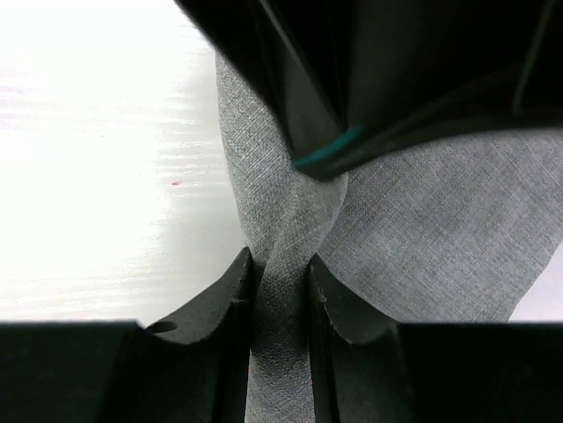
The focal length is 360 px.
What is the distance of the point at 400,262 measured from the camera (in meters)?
0.171

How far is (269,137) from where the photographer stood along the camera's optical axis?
0.417 feet

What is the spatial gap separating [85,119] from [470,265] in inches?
7.20

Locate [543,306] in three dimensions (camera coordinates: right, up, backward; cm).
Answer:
(14.3, -5.2, -19.7)

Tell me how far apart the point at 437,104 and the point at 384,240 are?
113mm

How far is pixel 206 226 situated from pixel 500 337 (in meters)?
0.126

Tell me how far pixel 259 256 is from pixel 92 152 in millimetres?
73

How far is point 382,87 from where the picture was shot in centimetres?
6.8

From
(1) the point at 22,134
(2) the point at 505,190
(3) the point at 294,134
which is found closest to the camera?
(3) the point at 294,134

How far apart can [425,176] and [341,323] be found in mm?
109

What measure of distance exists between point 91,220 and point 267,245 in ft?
0.225

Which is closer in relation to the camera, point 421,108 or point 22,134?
point 421,108

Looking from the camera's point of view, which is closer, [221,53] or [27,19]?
[221,53]

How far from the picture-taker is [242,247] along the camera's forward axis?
15.4 cm

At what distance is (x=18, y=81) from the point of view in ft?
0.405

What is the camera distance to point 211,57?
0.441 feet

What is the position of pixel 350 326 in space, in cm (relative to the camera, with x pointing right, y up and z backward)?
(1.4, -2.4, -7.6)

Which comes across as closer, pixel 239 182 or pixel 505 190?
pixel 239 182

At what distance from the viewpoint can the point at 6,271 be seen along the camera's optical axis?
0.447ft

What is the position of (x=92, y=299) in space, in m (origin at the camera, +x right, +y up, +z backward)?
(-0.076, -0.035, -0.145)

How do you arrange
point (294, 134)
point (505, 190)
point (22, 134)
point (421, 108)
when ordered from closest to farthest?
point (421, 108), point (294, 134), point (22, 134), point (505, 190)

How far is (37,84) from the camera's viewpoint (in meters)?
0.125

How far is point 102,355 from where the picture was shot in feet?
0.109
